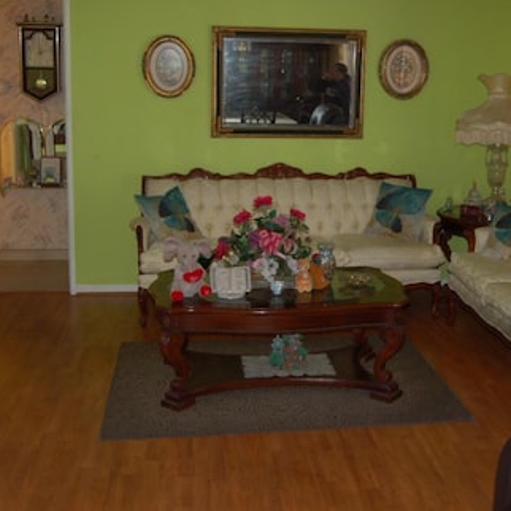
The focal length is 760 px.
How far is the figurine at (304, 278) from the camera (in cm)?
400.0
